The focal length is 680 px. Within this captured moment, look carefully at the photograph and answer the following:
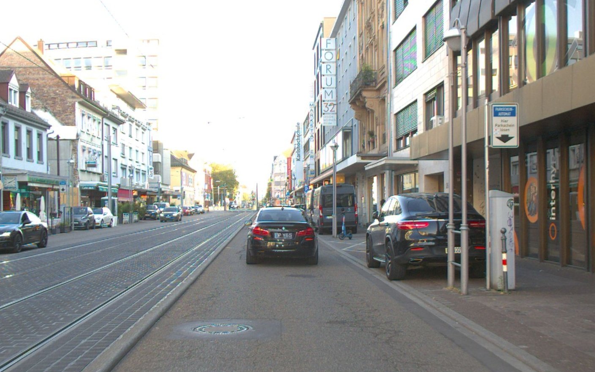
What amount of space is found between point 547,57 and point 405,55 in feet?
55.9

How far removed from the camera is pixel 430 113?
96.5 ft

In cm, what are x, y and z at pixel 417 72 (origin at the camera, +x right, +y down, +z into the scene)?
(532, -478, 3051)

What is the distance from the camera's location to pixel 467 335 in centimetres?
834

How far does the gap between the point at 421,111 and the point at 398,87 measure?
4818 mm

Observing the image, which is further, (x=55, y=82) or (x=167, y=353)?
(x=55, y=82)

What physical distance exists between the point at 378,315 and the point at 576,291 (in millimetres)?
4220

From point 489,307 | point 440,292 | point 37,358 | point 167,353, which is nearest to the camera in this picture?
point 37,358

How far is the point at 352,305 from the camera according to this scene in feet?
35.5

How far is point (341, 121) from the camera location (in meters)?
59.0

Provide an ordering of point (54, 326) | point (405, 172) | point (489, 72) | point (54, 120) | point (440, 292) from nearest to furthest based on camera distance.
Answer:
point (54, 326) < point (440, 292) < point (489, 72) < point (405, 172) < point (54, 120)

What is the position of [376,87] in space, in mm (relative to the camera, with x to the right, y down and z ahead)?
(4546, -5441, 39664)

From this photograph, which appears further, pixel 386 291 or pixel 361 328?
pixel 386 291

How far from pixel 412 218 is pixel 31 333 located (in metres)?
7.80

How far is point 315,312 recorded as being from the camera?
10012mm

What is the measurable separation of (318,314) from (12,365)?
462cm

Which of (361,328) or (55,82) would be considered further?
(55,82)

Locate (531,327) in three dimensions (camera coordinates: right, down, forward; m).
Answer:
(2.95, 1.70, 8.66)

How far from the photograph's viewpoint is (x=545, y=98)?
13.2 meters

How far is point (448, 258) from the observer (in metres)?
12.8

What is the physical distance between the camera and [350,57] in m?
53.6

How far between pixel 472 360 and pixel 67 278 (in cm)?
976

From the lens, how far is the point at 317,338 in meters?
8.09
